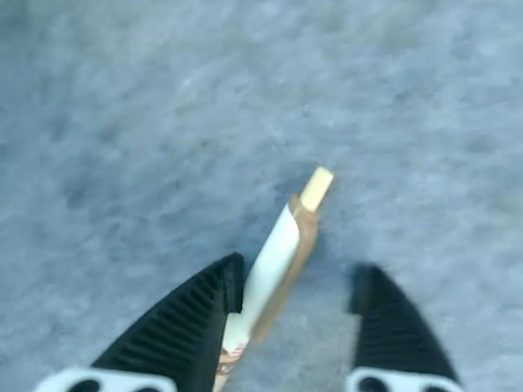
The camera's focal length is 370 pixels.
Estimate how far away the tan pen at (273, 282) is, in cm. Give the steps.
Actual size ~ 1.4 cm
Edge pixels: (251, 270), (289, 290)
Apparent size = sqrt((289 - 251)**2 + (290 - 270)**2) = 43 px
Distance = focal length * actual size / apparent size = 370 * 1.4 / 43 = 12.0 cm
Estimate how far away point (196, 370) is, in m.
0.083
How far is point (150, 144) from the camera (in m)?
0.108
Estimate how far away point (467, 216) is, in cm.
11.1
